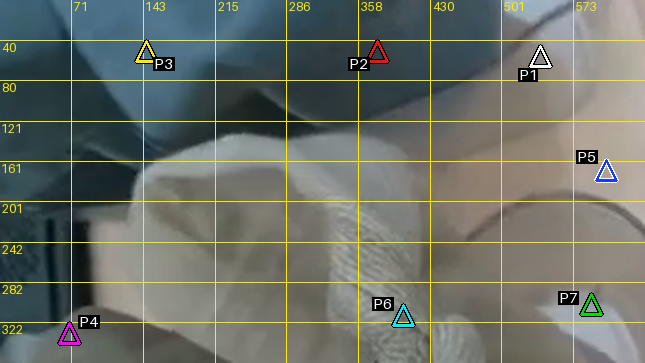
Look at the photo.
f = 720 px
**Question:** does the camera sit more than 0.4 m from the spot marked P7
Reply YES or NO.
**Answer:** NO

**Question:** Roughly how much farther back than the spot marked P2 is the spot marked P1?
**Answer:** From the viewpoint, the spot marked P1 is farther than the spot marked P2 by approximately 0.115 m.

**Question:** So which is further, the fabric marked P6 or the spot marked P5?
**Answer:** Of the fabric marked P6 and the spot marked P5, the one with the larger depth is the spot marked P5.

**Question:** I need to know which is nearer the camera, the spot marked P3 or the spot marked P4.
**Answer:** In the comparison between the spot marked P3 and the spot marked P4, the closer to the camera is the spot marked P3.

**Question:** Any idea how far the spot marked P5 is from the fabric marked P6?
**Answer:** A string stretched from the spot marked P5 to the fabric marked P6 would measure 0.239 m.

